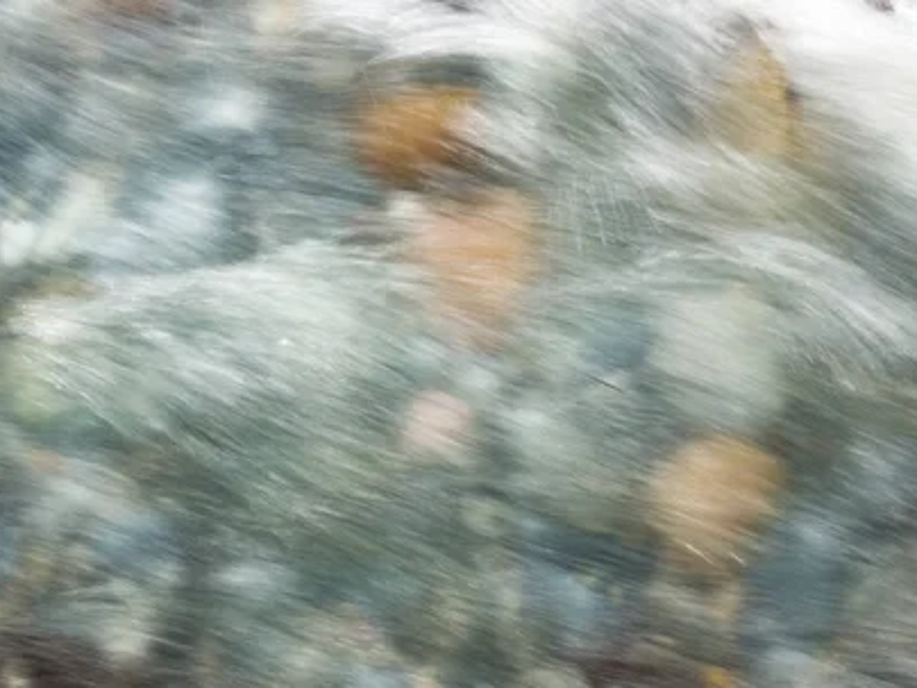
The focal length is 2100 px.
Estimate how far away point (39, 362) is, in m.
1.16
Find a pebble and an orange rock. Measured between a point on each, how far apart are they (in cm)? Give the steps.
Pebble: at (797, 584), depth ≈ 114.1 cm
Orange rock: at (477, 262), depth ≈ 116.8 cm
Difference across the image ≈ 24.6 cm
Depth difference = 116.8 − 114.1 = 2.7 cm
Total distance = √(difference across the image² + depth difference²) = √(24.6² + 2.7²) = 24.7 cm
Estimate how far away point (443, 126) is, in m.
1.20
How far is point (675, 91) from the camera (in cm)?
122.5
